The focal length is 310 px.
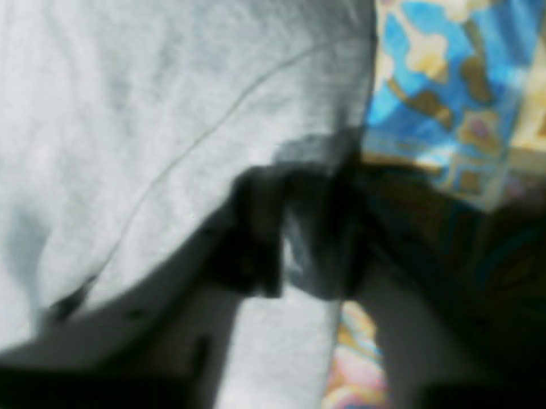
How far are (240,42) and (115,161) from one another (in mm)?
97

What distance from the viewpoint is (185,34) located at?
134mm

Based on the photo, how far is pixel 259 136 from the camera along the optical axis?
0.391ft

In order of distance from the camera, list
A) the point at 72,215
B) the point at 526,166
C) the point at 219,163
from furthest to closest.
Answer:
the point at 72,215, the point at 219,163, the point at 526,166

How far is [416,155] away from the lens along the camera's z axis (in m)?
0.104

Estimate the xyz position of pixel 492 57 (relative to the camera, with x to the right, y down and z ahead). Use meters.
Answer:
(0.066, -0.045, 0.087)

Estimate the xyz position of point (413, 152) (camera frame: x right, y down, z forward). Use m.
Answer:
(0.049, -0.018, 0.104)

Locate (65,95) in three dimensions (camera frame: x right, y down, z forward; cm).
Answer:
(-11.1, -5.9, 17.9)

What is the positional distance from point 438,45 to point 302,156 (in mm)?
56

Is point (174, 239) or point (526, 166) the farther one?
point (174, 239)

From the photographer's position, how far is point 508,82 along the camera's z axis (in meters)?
0.087

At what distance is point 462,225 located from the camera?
3.99 inches

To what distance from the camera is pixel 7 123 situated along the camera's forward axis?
21.0 centimetres

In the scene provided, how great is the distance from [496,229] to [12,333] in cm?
36.4

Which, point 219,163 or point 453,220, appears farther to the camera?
point 219,163

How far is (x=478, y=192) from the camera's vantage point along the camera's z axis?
0.097m

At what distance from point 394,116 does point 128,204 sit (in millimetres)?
141

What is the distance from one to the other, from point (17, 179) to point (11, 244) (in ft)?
0.199

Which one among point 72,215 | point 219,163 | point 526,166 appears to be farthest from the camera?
point 72,215

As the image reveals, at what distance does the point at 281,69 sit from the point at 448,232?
80 mm

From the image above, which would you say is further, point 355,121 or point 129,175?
point 129,175

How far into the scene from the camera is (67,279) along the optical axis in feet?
0.691

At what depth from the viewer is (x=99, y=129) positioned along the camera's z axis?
17.2 centimetres
